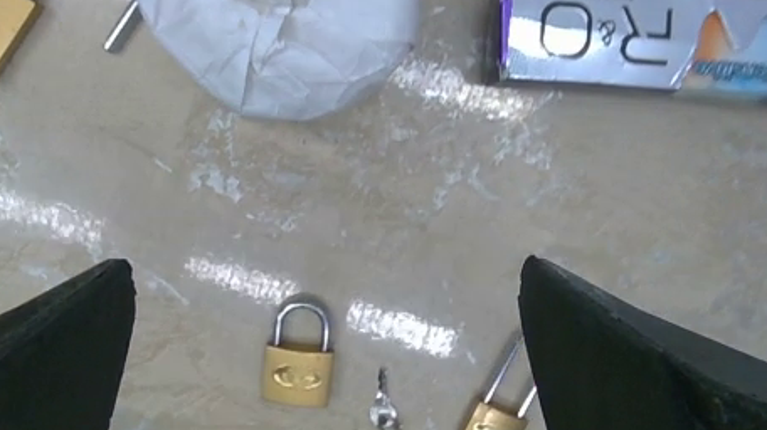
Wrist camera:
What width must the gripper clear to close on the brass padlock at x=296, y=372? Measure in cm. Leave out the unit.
3.5
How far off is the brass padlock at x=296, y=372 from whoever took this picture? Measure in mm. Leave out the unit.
352
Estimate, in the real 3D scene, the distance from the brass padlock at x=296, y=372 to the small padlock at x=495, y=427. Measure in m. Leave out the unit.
0.112
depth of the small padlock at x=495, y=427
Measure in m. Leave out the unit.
0.357
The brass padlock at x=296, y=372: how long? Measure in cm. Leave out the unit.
5.7
